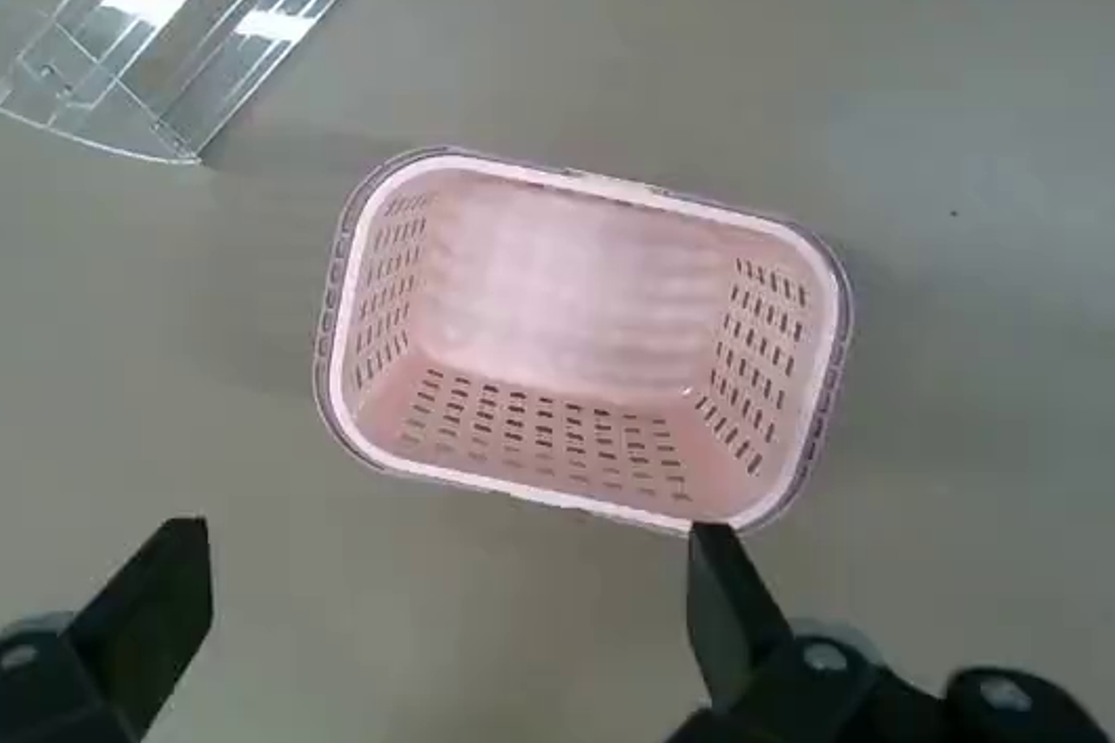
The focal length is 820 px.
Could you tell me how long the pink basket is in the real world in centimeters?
30.2
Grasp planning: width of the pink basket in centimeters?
20.0
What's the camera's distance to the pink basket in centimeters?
58.7
